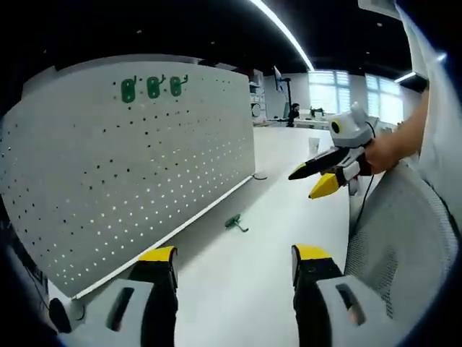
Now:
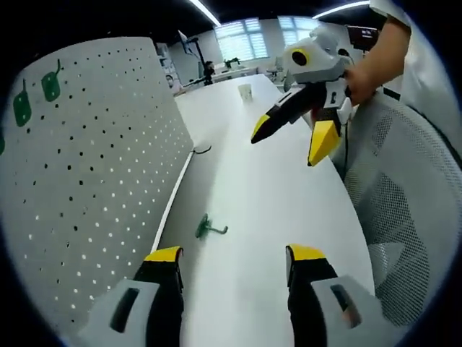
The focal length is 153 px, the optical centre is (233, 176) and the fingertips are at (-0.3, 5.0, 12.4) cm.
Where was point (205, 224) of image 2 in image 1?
[235, 220]
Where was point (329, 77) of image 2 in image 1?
[351, 145]
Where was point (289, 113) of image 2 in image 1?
[322, 166]
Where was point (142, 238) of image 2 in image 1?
[180, 214]
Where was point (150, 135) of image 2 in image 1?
[227, 148]
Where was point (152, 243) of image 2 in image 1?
[186, 220]
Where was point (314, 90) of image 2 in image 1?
[342, 155]
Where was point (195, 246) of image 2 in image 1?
[220, 231]
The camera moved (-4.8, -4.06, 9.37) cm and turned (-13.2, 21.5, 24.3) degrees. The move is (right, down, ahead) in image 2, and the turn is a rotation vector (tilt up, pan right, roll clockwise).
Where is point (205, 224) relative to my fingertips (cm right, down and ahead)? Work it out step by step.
Same point in image 1: (235, 220)
Lens distortion: small
Without the rotation = (235, 220) rotated by (13.2, -21.5, -24.3) degrees = (189, 193)
Shift in y = 193 - 224 = -31 px
Pixels from centre = 193 - 176 = 17 px
Depth = (focal length × move down - pixels from centre × move ahead) / shift = (153 × (-4.06) - 17 × 9.37) / (-31) = (-621.18 - 159.29) / (-31) = -780.47 / (-31) = 25.2 cm
Right of the camera ≈ -4.8 cm
Down from the camera ≈ 8.2 cm
Offset = (right, down, depth) - fingertips = (-4.8, 8.2, 25.2) - (-0.3, 5.0, 12.4) = (-4.5, 3.2, 12.8) cm
Between the fingers? no
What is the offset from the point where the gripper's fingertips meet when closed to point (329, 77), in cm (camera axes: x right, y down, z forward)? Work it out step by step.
Same point in image 1: (351, 145)
Lens distortion: large, but it has little effect on this depth
Without the rotation = (351, 145) rotated by (13.2, -21.5, -24.3) degrees = (258, 83)
Shift in x = 258 - 329 = -71 px
Pixels from centre = 258 - 233 = 25 px
Depth = (focal length × move right - pixels from centre × move ahead) / shift = (153 × (-4.8) - 25 × 9.37) / (-71) = (-734.4 - 234.25) / (-71) = -968.65 / (-71) = 13.6 cm
Right of the camera ≈ 12.4 cm
Down from the camera ≈ -12.7 cm
Offset = (right, down, depth) - fingertips = (12.4, -12.7, 13.6) - (-0.3, 5.0, 12.4) = (12.7, -17.7, 1.2) cm
Between the fingers? no
